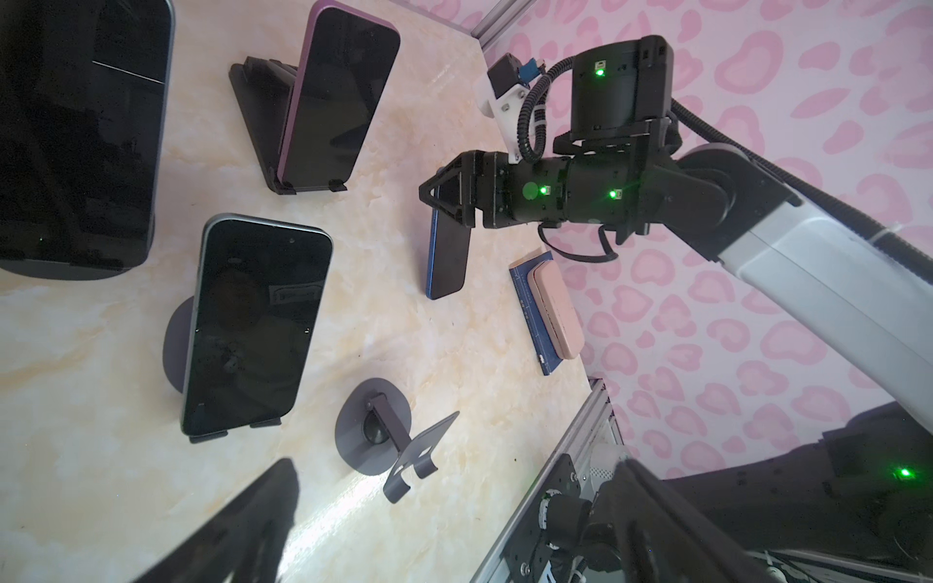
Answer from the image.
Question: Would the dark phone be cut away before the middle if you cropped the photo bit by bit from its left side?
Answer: Yes.

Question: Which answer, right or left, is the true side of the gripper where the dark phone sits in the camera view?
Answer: Left.

